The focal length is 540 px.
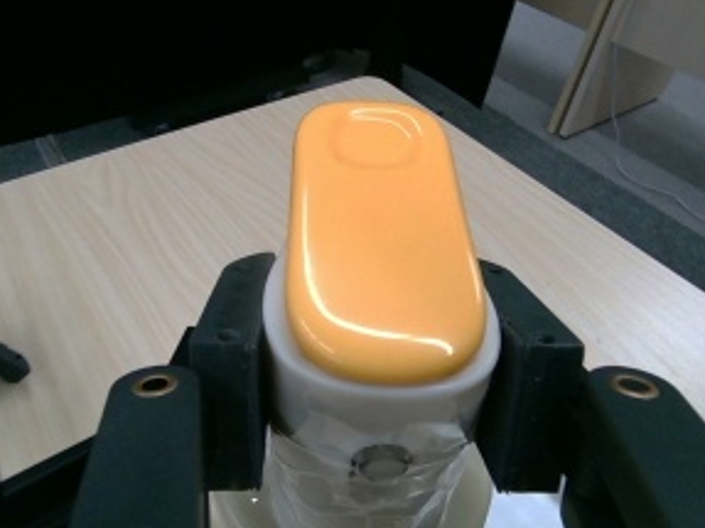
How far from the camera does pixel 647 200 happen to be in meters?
1.582

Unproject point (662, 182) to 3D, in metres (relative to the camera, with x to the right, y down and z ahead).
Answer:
(0.909, -0.240, 1.644)

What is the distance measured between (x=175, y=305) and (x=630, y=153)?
5.659 feet

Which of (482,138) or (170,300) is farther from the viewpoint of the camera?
(482,138)

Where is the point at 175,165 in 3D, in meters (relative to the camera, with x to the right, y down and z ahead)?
(-0.169, -0.093, 0.495)

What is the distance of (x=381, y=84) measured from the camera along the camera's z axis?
0.637 m

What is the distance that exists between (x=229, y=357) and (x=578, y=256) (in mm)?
440

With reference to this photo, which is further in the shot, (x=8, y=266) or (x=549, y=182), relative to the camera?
(x=549, y=182)

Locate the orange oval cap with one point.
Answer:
[384, 244]

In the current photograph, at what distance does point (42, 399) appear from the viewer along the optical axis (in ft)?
1.058

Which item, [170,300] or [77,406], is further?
[170,300]

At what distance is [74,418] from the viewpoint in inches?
12.42

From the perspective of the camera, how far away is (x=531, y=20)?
7.829 feet

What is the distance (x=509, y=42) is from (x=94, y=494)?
2.456 metres

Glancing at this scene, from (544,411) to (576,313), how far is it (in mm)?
369

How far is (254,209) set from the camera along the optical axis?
0.462m

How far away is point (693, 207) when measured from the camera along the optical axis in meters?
1.576

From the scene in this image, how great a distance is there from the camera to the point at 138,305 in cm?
37.9
